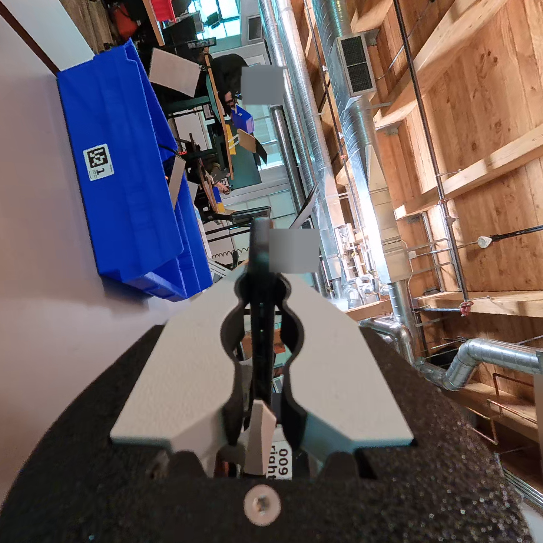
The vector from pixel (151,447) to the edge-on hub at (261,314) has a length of 0.076 metres.
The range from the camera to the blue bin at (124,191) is 0.353 metres.
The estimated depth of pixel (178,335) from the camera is 0.090 metres.
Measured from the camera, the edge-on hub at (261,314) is 0.130 metres away.
